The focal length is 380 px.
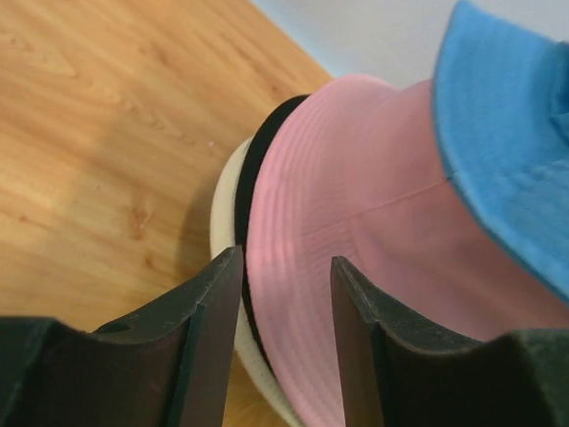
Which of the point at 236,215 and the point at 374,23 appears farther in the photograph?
the point at 374,23

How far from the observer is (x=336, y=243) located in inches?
7.33

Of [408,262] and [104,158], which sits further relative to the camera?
[104,158]

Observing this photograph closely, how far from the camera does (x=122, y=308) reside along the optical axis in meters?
0.231

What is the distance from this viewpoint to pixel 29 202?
0.222 meters

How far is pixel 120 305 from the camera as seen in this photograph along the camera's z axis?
0.231m

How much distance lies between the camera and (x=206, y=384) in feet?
0.279

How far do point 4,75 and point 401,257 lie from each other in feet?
0.879

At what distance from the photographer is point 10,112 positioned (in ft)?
0.781

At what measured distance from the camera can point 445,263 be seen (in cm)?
15.1

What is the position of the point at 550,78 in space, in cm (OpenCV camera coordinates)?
(11.8, -6.0, 16.7)

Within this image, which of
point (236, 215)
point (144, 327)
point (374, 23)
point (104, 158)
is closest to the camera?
point (144, 327)

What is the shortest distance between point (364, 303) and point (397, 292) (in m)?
0.079

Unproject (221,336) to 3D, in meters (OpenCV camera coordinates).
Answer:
(-0.017, 0.032, 0.101)

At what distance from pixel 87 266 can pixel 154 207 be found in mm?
66

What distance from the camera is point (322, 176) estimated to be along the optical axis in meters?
0.210

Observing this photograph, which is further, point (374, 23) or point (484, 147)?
point (374, 23)

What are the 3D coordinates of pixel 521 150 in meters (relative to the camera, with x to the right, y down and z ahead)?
(0.096, -0.025, 0.152)

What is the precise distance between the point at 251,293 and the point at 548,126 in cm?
15.0

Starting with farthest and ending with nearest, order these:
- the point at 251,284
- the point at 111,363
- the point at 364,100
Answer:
the point at 364,100 > the point at 251,284 > the point at 111,363

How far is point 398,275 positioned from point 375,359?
0.103 meters

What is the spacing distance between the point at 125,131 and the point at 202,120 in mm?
85

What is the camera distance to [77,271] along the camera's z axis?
22.3 centimetres
